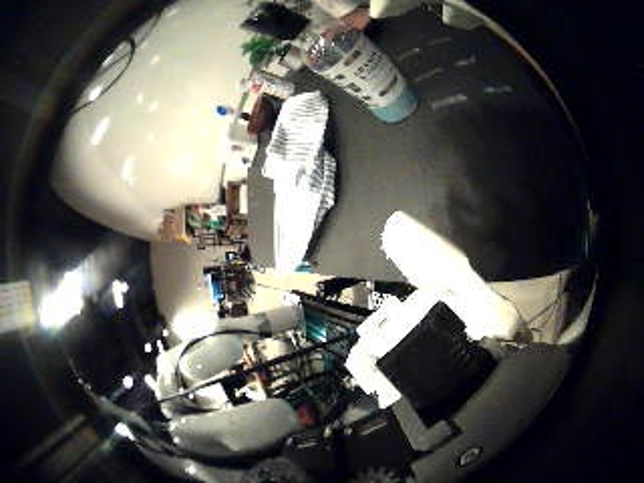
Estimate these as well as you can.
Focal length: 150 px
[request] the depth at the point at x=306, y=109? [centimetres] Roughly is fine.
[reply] Approximately 25 centimetres.
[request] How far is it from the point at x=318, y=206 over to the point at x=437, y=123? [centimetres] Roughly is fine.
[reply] Approximately 22 centimetres.
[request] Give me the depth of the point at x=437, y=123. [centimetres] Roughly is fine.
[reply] Approximately 12 centimetres.
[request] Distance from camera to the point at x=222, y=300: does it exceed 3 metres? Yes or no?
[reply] Yes.
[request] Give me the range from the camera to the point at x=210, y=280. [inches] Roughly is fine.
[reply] Approximately 159 inches.
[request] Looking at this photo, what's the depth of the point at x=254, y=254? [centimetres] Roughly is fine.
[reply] Approximately 75 centimetres.
